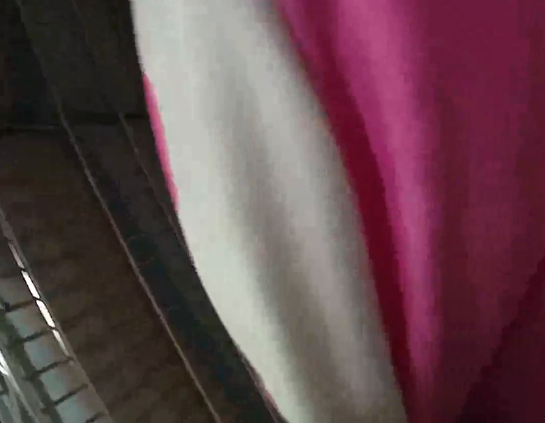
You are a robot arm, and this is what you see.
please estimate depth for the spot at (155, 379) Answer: About 37.1 centimeters.
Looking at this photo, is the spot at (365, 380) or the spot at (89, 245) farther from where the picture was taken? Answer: I think the spot at (89, 245).
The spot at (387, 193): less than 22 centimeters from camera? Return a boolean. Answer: true
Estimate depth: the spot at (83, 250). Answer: About 37.6 centimeters.
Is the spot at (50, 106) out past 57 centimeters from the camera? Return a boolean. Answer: false
